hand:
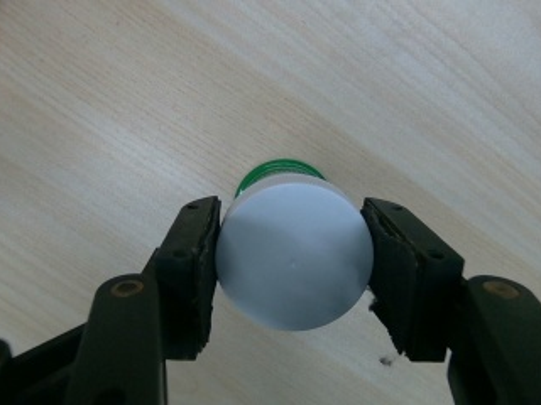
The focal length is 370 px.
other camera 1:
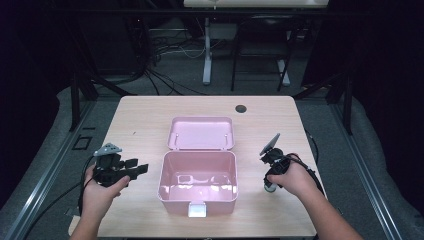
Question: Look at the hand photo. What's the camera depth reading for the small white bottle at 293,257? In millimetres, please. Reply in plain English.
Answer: The depth is 81 millimetres.

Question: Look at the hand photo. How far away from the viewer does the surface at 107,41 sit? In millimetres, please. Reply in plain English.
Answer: Maybe 132 millimetres.

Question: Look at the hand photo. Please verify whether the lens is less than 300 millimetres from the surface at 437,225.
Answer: Yes

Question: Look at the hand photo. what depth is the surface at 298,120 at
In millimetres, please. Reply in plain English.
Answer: 139 millimetres.

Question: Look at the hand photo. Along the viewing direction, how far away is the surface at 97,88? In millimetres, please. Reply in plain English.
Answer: Depth: 135 millimetres.

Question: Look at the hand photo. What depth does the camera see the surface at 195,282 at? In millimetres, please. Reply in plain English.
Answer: Looks like 71 millimetres.

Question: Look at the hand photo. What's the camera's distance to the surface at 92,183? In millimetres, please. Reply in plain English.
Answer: Close to 143 millimetres.

